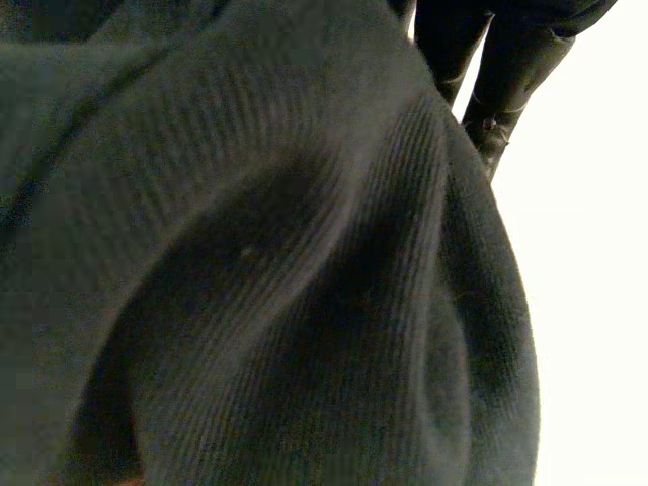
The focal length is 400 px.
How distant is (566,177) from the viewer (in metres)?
0.52

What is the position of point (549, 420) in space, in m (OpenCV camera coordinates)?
(0.255, 0.202, 0.441)

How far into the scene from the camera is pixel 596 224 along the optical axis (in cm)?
49.4

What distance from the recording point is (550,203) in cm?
51.0

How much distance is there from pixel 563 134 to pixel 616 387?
0.32 meters

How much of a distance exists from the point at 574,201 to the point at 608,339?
6.75 inches

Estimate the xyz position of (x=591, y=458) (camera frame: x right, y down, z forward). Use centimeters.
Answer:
(29.2, 23.5, 42.6)

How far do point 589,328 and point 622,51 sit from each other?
0.40 m

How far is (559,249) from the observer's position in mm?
492

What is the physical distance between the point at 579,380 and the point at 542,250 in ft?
0.51

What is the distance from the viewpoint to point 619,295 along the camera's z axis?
46.8 centimetres

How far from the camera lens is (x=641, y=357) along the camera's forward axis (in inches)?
17.57

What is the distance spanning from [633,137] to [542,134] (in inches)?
4.43

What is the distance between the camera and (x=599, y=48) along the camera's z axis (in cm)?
56.5

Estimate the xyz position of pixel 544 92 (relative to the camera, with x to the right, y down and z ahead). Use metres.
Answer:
(0.314, -0.207, 0.556)

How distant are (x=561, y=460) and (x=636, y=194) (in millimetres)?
333

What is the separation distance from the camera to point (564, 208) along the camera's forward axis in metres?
0.51

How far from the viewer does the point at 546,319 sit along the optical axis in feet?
1.54
